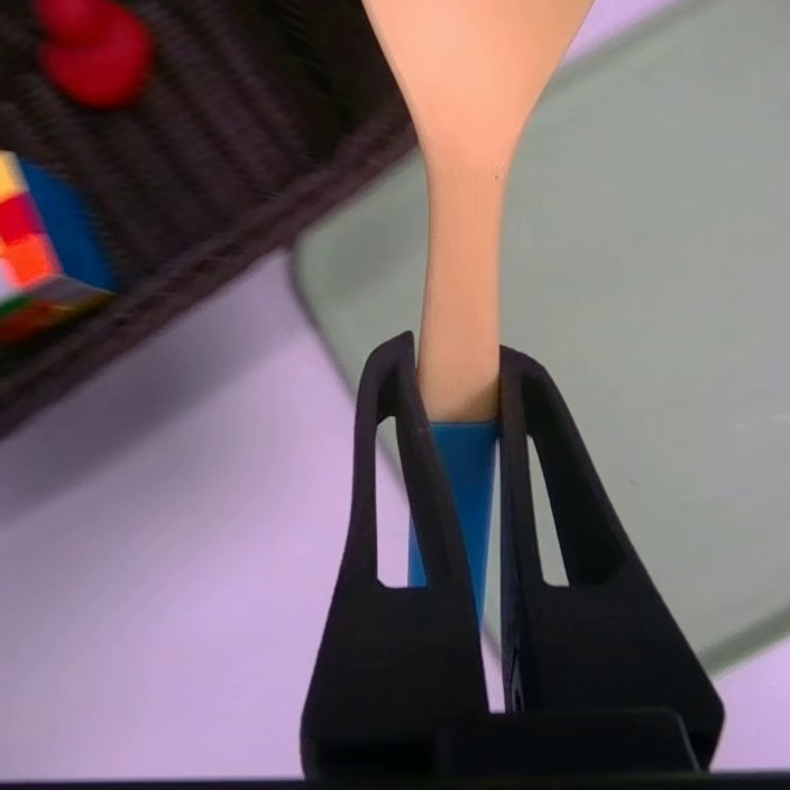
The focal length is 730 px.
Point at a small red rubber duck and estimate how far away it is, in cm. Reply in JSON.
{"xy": [98, 42], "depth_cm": 31.5}
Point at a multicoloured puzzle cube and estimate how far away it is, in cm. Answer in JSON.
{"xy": [3, 269], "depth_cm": 28.4}
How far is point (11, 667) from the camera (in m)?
0.35
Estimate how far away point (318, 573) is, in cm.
34.2
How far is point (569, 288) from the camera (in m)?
0.34
